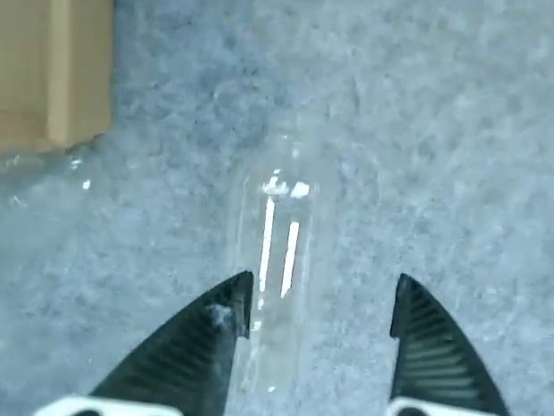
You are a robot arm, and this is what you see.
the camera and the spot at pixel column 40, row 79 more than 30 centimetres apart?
No.

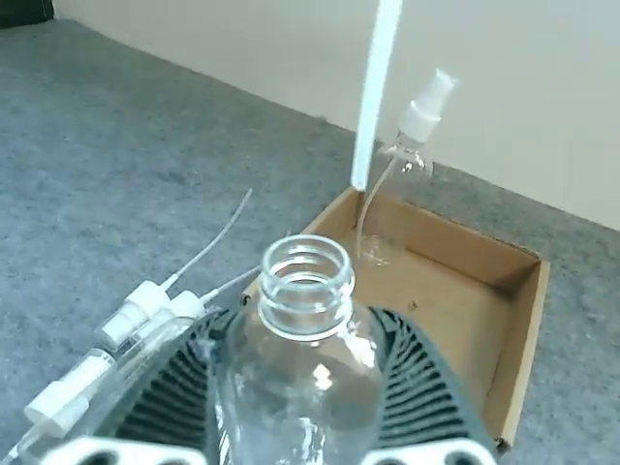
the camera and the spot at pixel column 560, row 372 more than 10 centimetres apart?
Yes.

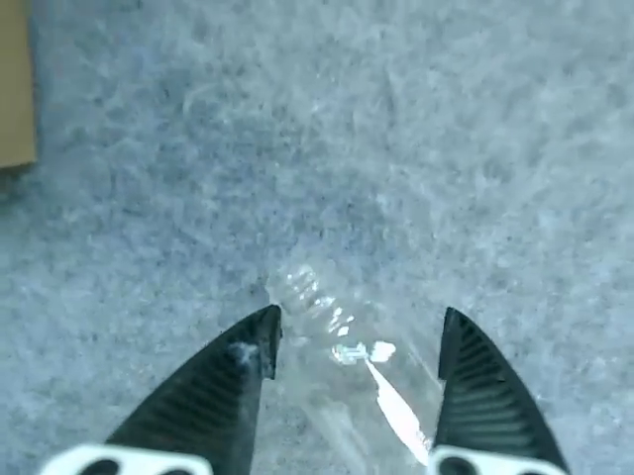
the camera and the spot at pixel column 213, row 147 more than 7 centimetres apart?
Yes.

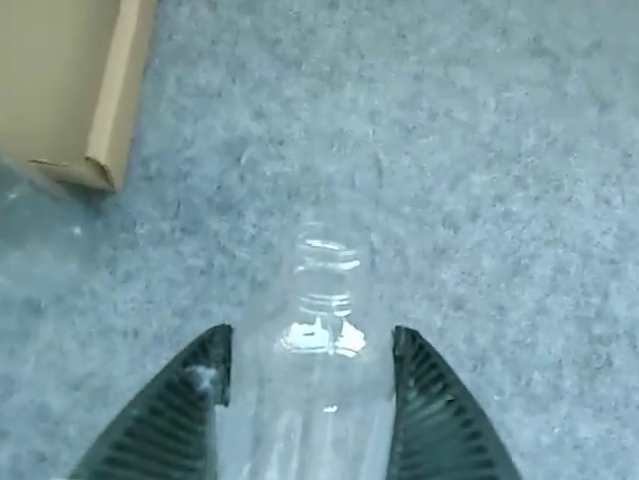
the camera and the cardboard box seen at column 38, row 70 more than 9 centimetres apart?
Yes.

